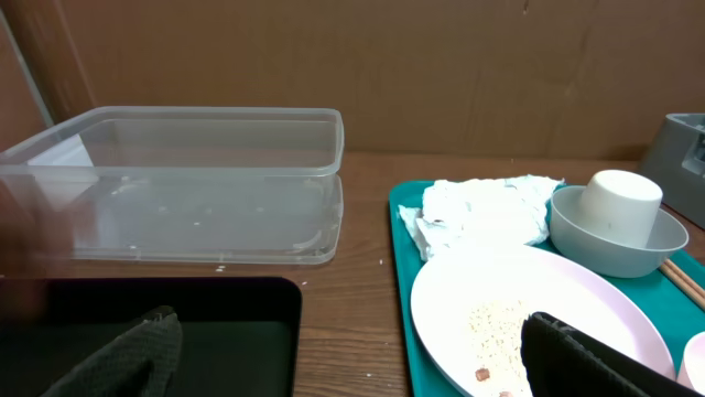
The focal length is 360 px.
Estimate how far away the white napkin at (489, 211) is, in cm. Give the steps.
True size ≈ 15.7 cm
Opposite edges: (405, 224), (545, 203)
Size in the image = sqrt((545 - 405)^2 + (224 - 203)^2) = 142 px
Depth = focal length * true size / size in the image = 360 * 15.7 / 142 = 39.8 cm
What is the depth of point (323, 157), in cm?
49.6
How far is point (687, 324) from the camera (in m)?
0.303
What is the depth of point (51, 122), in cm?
60.6
